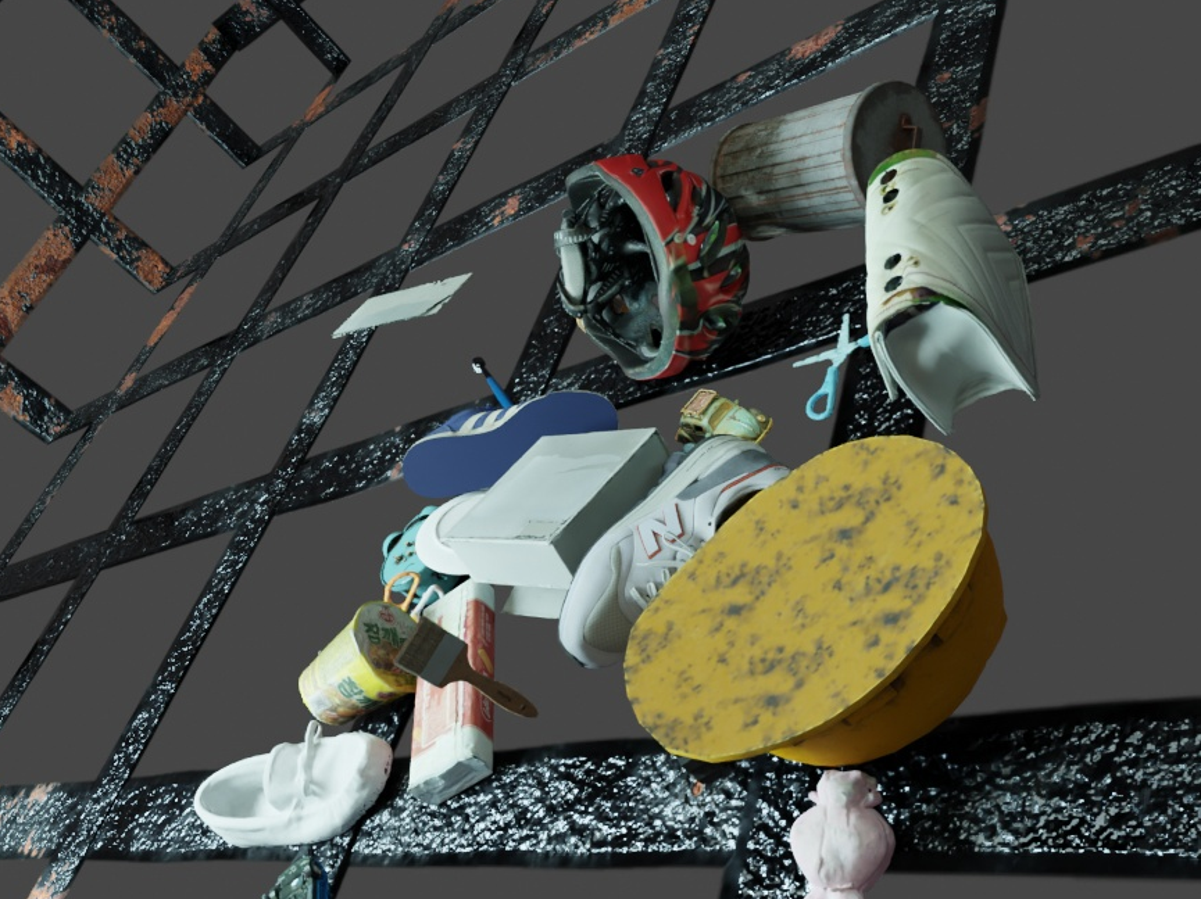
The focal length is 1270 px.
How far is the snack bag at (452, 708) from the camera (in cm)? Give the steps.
Edge pixels: (468, 581), (447, 800)
Real size across the view ≈ 20.1 cm
Size in the image = √((468 - 447)² + (800 - 581)²) = 220 px
Depth = focal length · real size / size in the image = 1270 · 20.1 / 220 = 116.0 cm
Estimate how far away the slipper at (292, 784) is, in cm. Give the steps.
Edge pixels: (215, 833), (388, 744)
Real size across the view ≈ 18.6 cm
Size in the image = √((388 - 215)² + (833 - 744)²) = 195 px
Depth = focal length · real size / size in the image = 1270 · 18.6 / 195 = 121.1 cm
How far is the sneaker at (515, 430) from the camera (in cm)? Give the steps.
Edge pixels: (407, 487), (605, 396)
Real size across the view ≈ 23.1 cm
Size in the image = √((605 - 407)² + (487 - 396)²) = 218 px
Depth = focal length · real size / size in the image = 1270 · 23.1 / 218 = 134.6 cm
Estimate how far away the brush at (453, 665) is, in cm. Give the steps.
Edge pixels: (404, 643), (538, 715)
Real size across the view ≈ 12.5 cm
Size in the image = √((538 - 404)² + (715 - 643)²) = 152 px
Depth = focal length · real size / size in the image = 1270 · 12.5 / 152 = 104.4 cm
